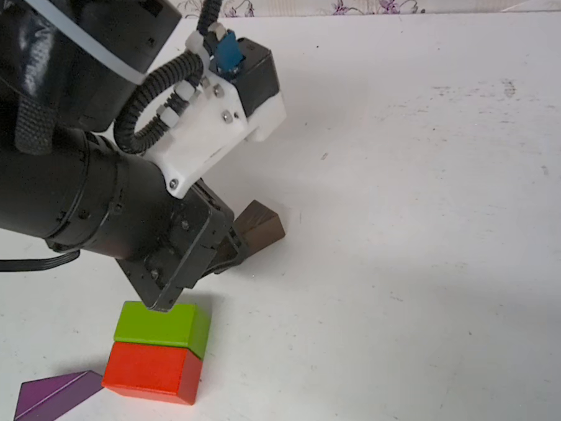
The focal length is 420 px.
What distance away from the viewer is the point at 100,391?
0.970ft

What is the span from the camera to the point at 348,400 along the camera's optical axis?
0.863 ft

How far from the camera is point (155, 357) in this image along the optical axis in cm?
27.1

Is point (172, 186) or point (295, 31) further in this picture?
point (295, 31)

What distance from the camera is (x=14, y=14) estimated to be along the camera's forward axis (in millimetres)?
146

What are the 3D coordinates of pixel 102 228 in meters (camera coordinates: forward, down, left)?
(0.209, 0.009, 0.094)

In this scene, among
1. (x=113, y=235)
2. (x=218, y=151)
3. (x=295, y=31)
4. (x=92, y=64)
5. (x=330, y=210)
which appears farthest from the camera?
(x=295, y=31)

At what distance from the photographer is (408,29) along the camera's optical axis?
455 mm

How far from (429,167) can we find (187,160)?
20.3 centimetres

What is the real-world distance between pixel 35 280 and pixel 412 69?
40.3 centimetres

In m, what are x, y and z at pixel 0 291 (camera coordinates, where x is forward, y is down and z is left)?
(0.370, 0.073, 0.271)

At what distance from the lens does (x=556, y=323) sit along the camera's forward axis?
0.269 metres

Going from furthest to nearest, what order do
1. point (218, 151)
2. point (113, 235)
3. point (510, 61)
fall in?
point (510, 61) → point (218, 151) → point (113, 235)

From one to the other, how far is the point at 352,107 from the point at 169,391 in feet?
0.933

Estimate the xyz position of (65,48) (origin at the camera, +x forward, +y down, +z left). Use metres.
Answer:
(0.155, -0.058, 0.083)

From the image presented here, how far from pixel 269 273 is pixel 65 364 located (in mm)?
180

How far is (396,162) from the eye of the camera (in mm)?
362

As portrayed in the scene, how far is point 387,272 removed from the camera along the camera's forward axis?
0.307 meters

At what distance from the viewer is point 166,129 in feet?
0.764

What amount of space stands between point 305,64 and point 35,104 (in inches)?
13.49

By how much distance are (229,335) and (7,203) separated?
0.587 ft

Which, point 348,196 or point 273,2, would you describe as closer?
point 348,196
